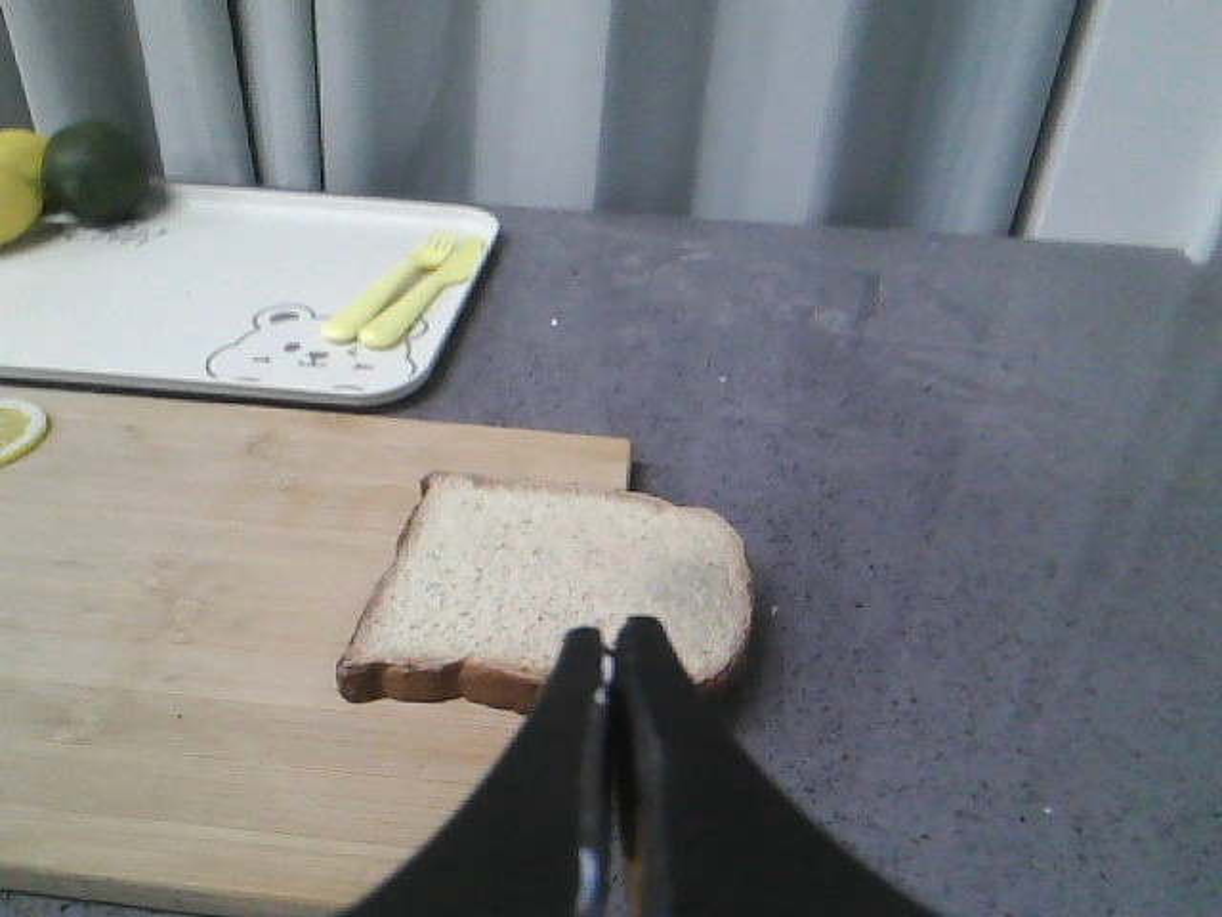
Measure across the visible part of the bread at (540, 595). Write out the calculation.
True size: about 13.6 cm
Opposite edges: (376, 585), (750, 610)
Apparent size = sqrt((750 - 376)^2 + (610 - 585)^2) = 375 px
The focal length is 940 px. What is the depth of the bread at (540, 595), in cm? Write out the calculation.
Depth = focal length * true size / apparent size = 940 * 13.6 / 375 = 34.1 cm
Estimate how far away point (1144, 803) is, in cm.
31.8
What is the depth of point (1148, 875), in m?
0.296
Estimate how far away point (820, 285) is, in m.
0.643
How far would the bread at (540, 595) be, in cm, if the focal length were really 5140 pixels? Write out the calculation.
Depth = focal length * true size / apparent size = 5140 * 13.6 / 375 = 186.4 cm
